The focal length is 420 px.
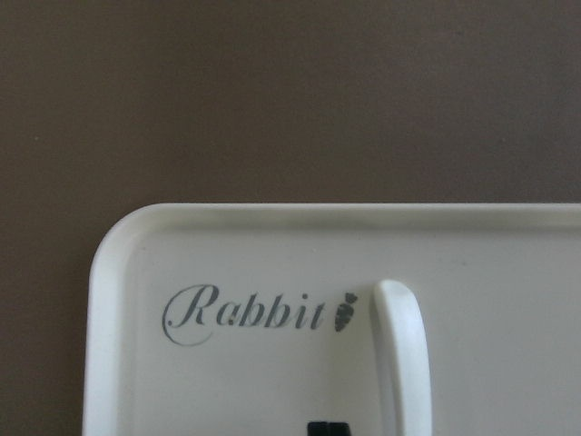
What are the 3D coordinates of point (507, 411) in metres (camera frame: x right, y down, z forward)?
(0.086, 0.077, 0.167)

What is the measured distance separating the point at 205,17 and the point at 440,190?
13.7 cm

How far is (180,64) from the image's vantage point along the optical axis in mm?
203

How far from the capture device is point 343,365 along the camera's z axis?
0.583 feet

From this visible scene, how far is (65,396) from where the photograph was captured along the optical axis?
7.81 inches

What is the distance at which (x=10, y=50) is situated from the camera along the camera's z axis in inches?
8.62

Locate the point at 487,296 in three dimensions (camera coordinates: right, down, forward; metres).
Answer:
(0.080, 0.033, 0.171)

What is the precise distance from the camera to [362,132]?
0.187 m

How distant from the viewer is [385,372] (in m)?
0.175

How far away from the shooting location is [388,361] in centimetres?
17.5

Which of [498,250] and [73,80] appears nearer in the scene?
[498,250]

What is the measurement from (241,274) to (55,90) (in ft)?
0.443

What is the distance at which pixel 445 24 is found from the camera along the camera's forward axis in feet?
0.606

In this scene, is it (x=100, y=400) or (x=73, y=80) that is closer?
(x=100, y=400)

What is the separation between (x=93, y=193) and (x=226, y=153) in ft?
0.226

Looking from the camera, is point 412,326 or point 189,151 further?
point 189,151

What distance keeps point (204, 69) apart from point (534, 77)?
147mm

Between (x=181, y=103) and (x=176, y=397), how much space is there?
136mm

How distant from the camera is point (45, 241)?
0.207m

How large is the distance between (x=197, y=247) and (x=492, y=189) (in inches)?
5.14

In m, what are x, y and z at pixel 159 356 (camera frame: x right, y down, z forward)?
(-0.060, 0.063, 0.190)
